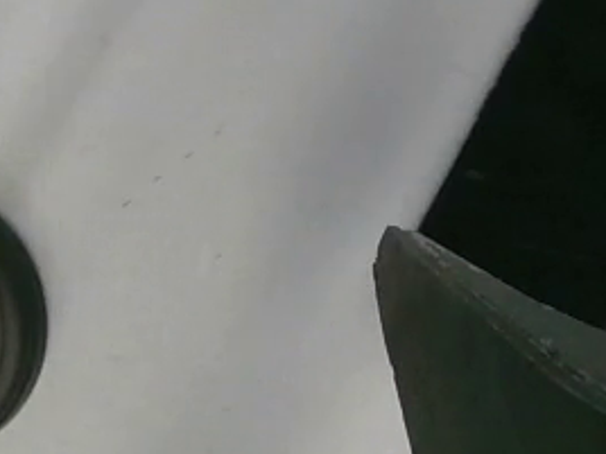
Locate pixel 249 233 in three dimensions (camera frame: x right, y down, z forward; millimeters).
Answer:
(-21, 2, 341)

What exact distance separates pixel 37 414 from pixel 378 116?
180 millimetres

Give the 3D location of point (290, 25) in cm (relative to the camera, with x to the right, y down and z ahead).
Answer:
(-0.5, -7.6, 33.3)

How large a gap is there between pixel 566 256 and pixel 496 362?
0.758ft

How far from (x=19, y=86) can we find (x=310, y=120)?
0.119 m

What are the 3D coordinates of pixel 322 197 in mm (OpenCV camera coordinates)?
(6, -11, 337)

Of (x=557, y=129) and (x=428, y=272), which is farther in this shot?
(x=557, y=129)

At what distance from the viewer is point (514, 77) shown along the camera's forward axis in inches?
12.70

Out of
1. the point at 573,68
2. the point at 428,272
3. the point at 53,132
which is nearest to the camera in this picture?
the point at 428,272

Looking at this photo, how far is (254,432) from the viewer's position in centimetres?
34.7

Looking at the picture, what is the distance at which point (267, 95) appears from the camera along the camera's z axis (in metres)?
0.336

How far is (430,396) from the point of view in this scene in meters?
0.129

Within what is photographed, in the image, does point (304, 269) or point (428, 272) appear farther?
point (304, 269)

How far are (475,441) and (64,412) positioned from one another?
27.2cm

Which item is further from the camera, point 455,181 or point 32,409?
point 32,409

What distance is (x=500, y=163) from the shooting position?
0.325 metres

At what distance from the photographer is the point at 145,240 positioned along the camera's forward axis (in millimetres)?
345

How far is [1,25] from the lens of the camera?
0.343 meters

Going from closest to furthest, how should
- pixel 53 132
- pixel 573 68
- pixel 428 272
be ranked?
1. pixel 428 272
2. pixel 573 68
3. pixel 53 132

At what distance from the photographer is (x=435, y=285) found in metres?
0.125

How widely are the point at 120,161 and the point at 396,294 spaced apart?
0.717ft

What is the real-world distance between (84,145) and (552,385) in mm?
280

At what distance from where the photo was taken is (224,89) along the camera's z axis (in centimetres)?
33.7
